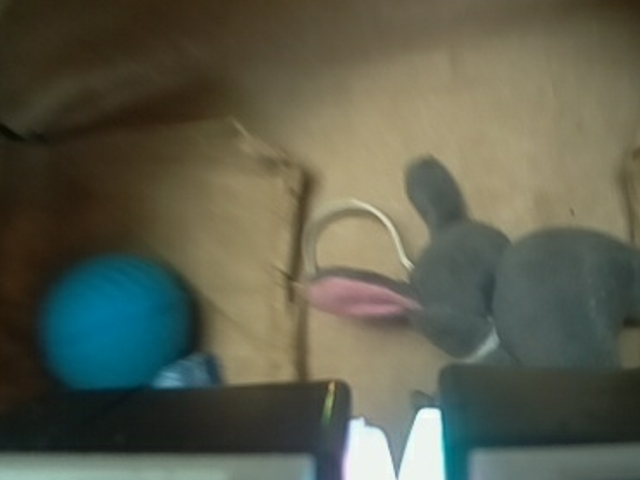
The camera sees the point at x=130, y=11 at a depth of 15.7 centimetres.
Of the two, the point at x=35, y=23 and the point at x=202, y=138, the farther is the point at x=202, y=138.
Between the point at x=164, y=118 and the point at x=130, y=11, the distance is 3.8 centimetres.
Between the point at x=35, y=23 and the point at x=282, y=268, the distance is 9.1 centimetres.
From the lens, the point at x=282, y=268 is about 17.4 centimetres away.
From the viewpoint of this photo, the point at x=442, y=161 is 16.8 centimetres away.
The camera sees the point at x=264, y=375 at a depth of 17.5 centimetres.
